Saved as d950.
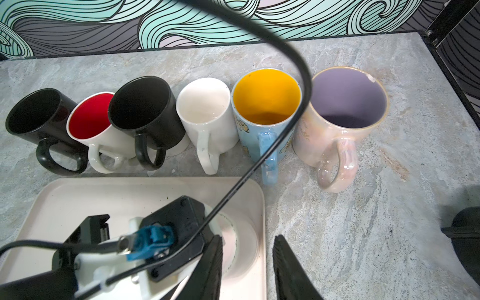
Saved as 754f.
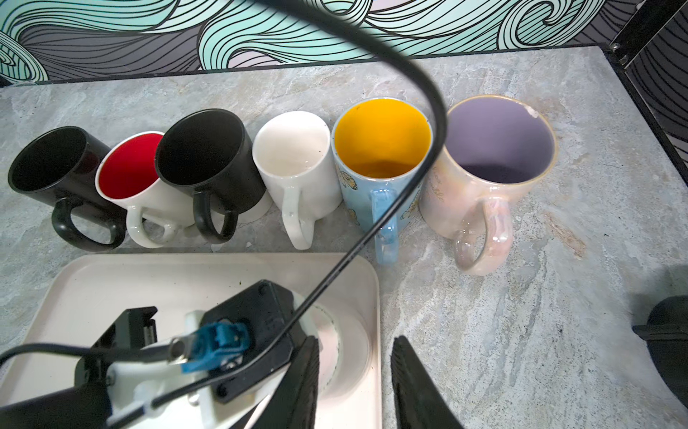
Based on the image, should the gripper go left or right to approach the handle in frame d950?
Left
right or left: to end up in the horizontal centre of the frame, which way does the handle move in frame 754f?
Right
